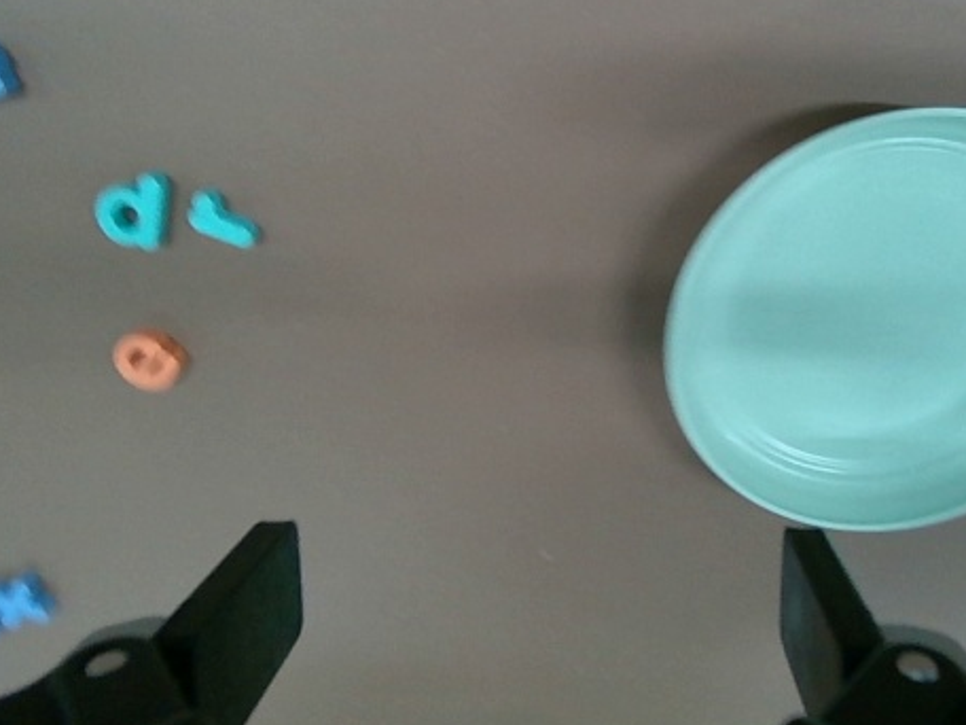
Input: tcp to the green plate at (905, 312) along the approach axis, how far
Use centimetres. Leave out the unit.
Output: 19.7
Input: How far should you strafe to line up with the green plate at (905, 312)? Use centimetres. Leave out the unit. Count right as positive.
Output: +14.6
